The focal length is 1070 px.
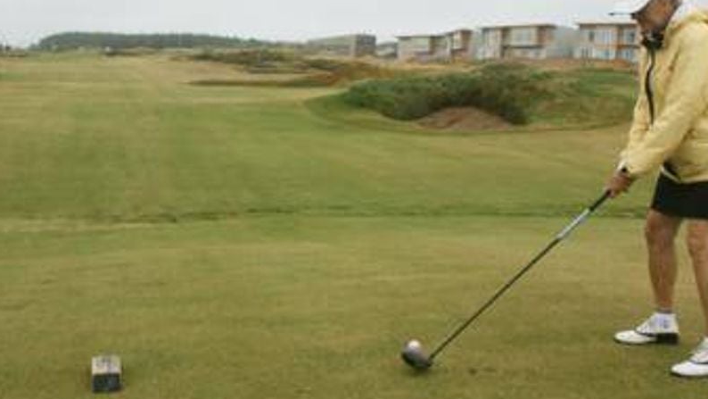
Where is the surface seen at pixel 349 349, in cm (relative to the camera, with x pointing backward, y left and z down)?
(-667, 3, 93)

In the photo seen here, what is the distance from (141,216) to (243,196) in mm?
2112

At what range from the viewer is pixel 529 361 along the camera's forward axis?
6475 millimetres

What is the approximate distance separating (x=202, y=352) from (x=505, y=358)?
1.86 metres

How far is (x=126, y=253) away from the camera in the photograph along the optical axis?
11748 mm

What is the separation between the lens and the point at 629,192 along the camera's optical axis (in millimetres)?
18979

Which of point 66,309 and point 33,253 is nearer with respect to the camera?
point 66,309

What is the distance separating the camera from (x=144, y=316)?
25.4ft

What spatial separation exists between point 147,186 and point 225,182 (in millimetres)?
1401

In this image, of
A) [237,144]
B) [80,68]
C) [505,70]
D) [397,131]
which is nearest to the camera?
[237,144]

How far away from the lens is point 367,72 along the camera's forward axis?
2276 inches

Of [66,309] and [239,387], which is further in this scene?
[66,309]

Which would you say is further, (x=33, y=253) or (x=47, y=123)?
(x=47, y=123)

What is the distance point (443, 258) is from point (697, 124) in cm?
455

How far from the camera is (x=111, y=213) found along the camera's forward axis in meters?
16.9

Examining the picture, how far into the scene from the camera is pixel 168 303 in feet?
26.9

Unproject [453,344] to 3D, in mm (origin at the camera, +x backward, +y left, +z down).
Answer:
(-6768, -629, 919)

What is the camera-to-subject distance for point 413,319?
296 inches

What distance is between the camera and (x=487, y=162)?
2346 cm

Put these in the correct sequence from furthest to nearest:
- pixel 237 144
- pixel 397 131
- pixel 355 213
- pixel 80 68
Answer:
pixel 80 68, pixel 397 131, pixel 237 144, pixel 355 213

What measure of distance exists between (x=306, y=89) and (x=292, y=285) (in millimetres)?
39681

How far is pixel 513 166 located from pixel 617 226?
768 cm

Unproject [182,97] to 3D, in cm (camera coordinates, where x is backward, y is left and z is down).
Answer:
(-3961, 637, -377)
